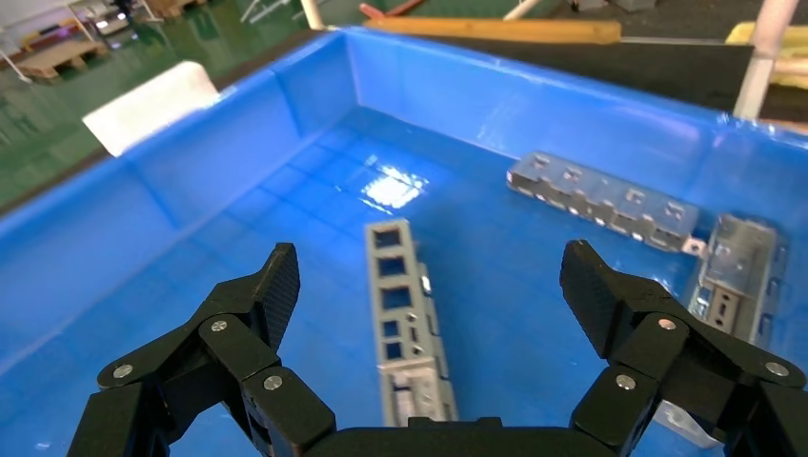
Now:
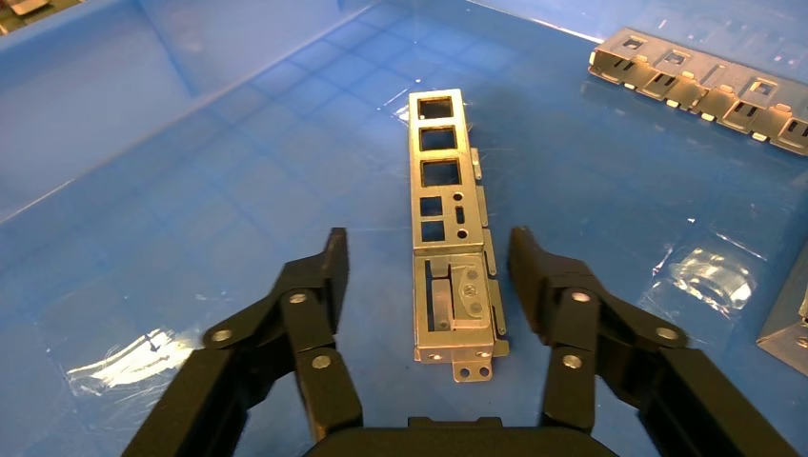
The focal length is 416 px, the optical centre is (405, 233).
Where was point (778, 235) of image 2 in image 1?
hidden
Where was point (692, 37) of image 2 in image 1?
[582, 158]
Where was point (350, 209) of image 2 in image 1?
[323, 326]
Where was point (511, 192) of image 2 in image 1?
[454, 299]
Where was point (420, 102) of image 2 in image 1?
[374, 232]
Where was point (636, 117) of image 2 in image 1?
[548, 224]
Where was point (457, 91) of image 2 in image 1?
[404, 222]
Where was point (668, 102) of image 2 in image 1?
[570, 210]
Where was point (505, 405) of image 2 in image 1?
out of view
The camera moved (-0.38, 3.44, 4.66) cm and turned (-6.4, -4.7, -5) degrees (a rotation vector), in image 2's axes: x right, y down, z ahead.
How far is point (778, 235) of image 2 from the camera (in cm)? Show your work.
Same point in image 1: hidden, so can't triangulate
Depth ≈ 17.1 cm
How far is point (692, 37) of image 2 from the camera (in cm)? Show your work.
Same point in image 1: (582, 158)
Lens distortion: small
Without the rotation = (582, 158) rotated by (6.4, 4.7, 5) degrees = (638, 123)
Shift in y = 123 − 37 = 86 px
Pixels from centre = 123 − 233 = -110 px
Depth = (focal length × move down − pixels from centre × move ahead) / shift = (416 × 3.44 − (-110) × 4.66) / 86 = (1431.04 − (-512.6)) / 86 = 1943.64 / 86 = 22.6 cm
